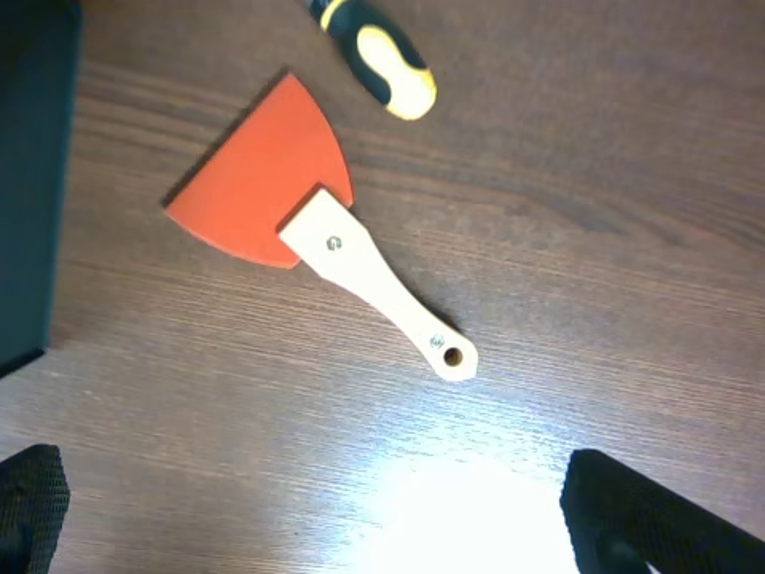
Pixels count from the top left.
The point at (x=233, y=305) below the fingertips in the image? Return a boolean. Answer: false
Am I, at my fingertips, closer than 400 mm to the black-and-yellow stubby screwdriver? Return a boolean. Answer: true
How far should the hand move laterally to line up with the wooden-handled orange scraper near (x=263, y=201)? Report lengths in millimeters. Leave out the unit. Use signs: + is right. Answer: -27
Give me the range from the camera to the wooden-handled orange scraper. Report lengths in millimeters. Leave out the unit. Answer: 270
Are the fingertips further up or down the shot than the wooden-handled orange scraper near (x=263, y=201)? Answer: down
